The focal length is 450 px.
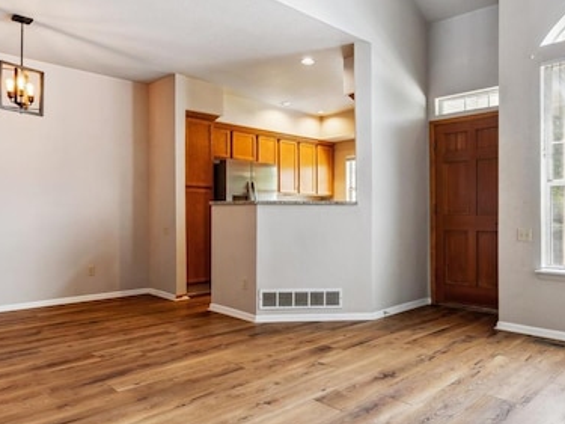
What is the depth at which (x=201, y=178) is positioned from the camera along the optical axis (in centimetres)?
634

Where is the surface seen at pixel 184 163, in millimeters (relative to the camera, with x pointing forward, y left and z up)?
(6089, 1221, 617)

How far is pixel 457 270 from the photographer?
491cm

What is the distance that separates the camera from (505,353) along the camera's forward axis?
3.14 metres

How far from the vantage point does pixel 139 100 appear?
6436mm

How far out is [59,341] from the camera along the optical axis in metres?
4.09

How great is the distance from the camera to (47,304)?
5700 mm

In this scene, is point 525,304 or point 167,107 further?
point 167,107

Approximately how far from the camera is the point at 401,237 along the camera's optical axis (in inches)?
189

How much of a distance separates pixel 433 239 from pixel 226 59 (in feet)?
10.3

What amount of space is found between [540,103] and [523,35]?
0.65m

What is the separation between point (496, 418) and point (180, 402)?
5.71 feet

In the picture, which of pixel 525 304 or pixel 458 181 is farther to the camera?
pixel 458 181

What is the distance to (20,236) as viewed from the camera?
18.2 ft

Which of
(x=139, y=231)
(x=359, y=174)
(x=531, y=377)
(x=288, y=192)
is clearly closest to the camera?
(x=531, y=377)

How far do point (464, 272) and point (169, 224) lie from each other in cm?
375

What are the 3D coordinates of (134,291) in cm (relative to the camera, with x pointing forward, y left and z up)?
(638, 193, -108)

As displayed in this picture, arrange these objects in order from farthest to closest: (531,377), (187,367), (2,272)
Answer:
1. (2,272)
2. (187,367)
3. (531,377)

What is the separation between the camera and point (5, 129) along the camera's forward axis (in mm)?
5479

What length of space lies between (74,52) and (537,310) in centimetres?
532

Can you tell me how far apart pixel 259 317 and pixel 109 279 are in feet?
8.53

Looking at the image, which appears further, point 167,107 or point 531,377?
point 167,107

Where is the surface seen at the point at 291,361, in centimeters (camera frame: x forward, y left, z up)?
(323, -8, -108)
